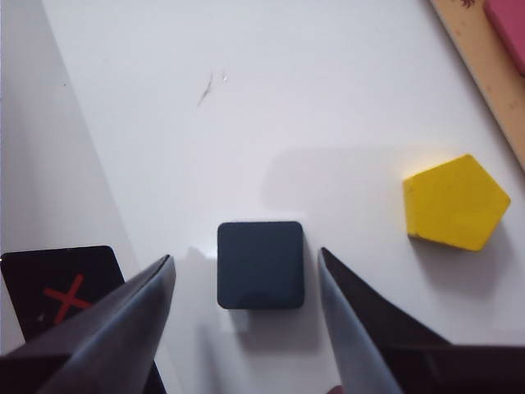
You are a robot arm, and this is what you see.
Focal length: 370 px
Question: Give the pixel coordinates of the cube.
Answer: column 260, row 264

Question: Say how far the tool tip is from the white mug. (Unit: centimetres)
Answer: Not in this picture.

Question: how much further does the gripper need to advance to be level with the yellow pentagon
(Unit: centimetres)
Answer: 0.6 centimeters.

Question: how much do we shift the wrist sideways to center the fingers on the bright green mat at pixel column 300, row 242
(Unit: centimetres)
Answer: Not in the image.

